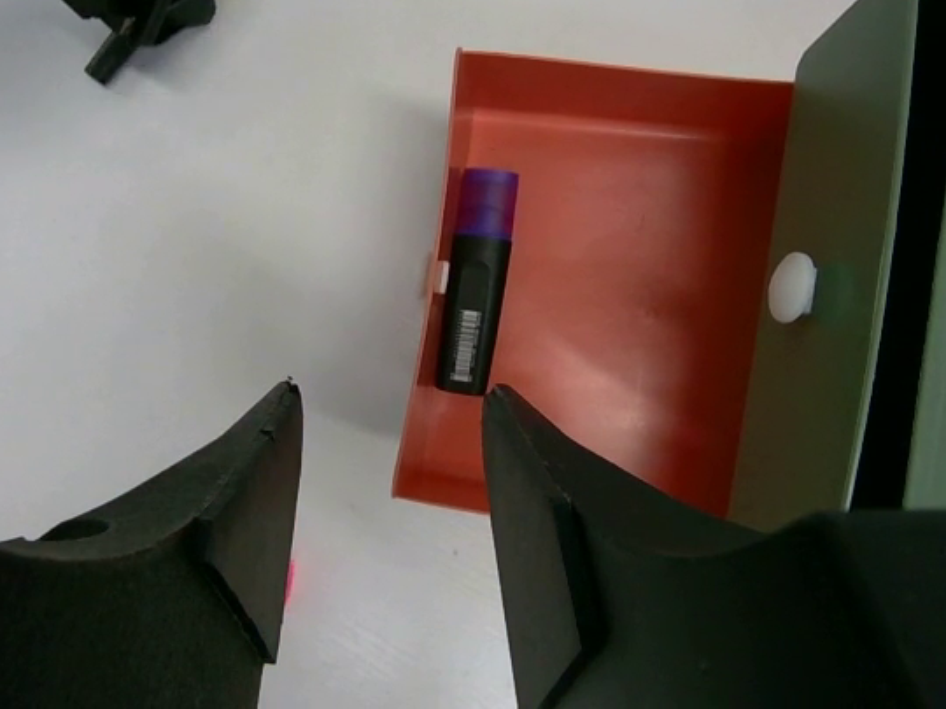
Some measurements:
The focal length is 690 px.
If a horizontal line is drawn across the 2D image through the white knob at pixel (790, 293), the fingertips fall below it.
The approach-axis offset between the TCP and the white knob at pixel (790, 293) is 0.05m.
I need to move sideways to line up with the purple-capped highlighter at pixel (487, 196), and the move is 0.04m right.
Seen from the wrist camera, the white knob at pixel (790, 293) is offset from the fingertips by 0.12m right.
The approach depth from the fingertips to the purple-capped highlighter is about 0.16m.
